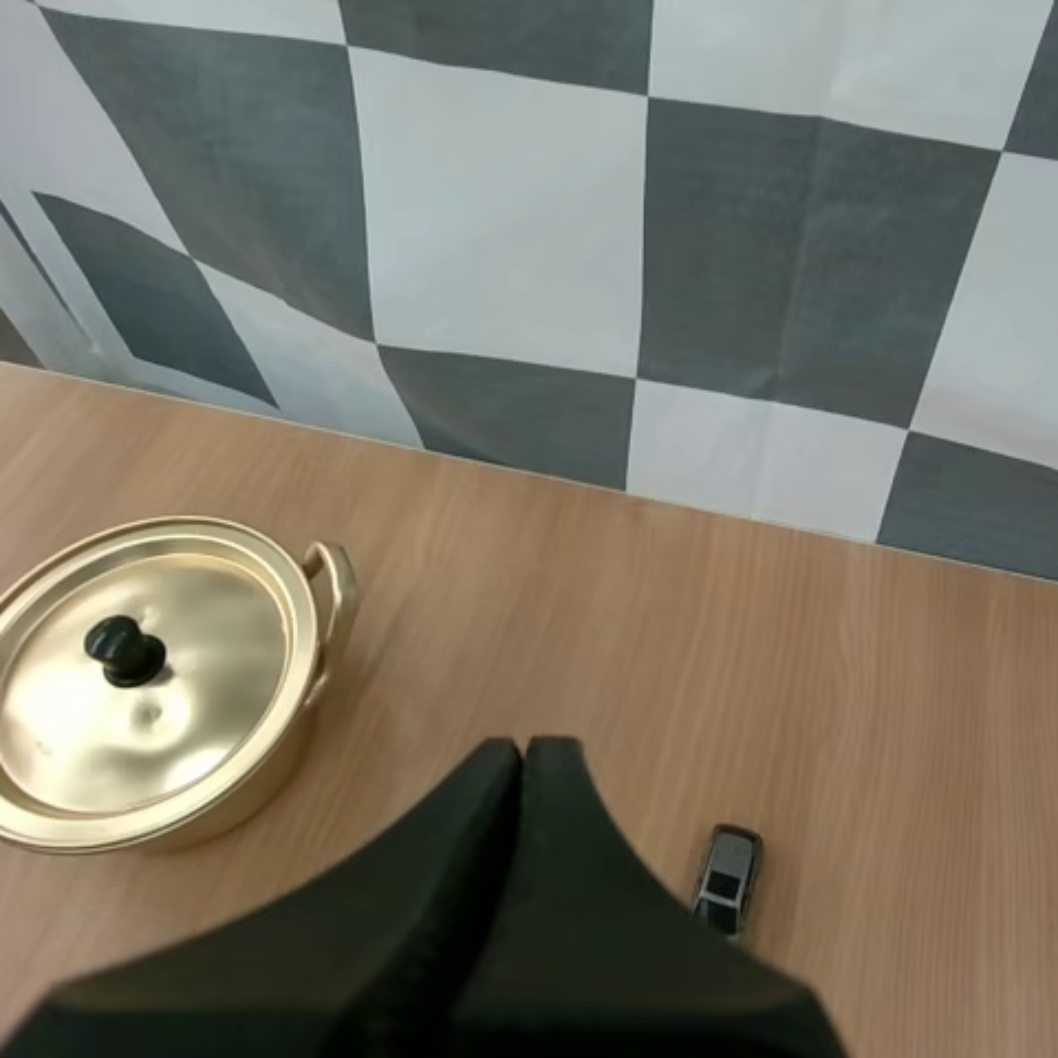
Tell me how wide the black round knob seen at (131, 655) is. (in cm) Return JSON.
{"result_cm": 2.4}
wondering how long the black round knob seen at (131, 655) is
(in cm) Return JSON.
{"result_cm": 3.3}
How far off is the black round knob seen at (131, 655) from whoever took this picture? (in cm) Return JSON.
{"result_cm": 38.0}
